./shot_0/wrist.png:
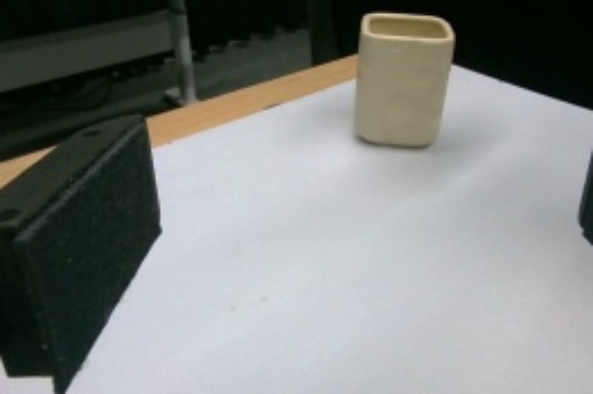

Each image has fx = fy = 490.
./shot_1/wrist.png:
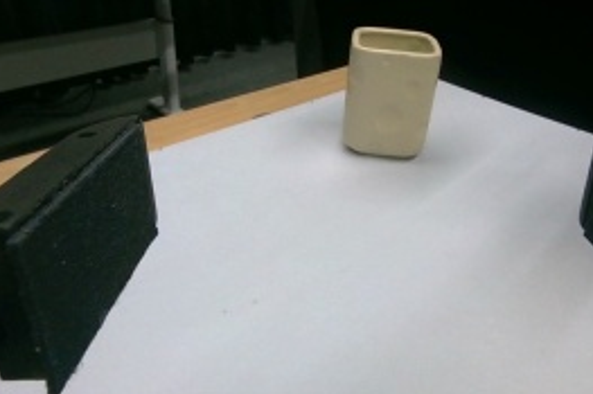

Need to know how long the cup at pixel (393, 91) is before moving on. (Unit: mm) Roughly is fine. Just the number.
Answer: 131
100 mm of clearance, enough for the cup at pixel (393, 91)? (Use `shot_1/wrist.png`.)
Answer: yes
